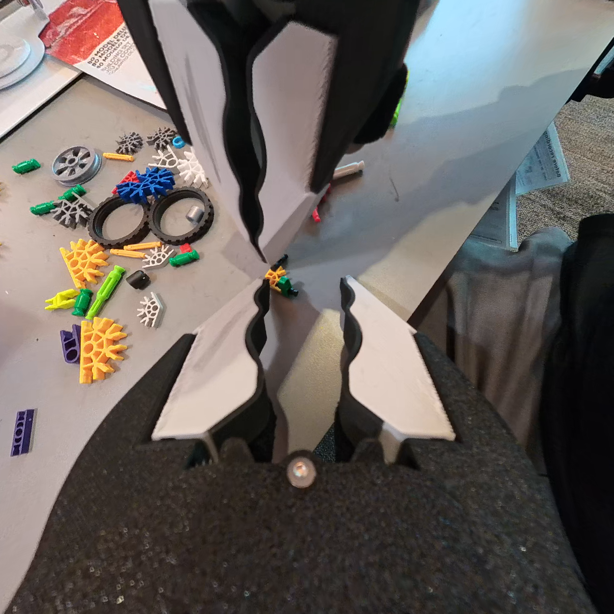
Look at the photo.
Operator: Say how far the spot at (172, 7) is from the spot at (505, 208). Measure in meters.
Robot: Estimated: 0.742 m.
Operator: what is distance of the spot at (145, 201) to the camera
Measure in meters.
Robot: Looks like 0.176 m.
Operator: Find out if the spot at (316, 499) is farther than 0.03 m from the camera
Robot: yes
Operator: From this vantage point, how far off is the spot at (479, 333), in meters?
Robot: Maybe 0.228 m.
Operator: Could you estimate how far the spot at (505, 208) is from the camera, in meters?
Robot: Close to 0.602 m.
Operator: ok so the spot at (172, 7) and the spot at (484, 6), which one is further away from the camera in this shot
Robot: The more distant is the spot at (484, 6).
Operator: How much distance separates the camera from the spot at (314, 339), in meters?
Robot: I'd say 0.145 m.
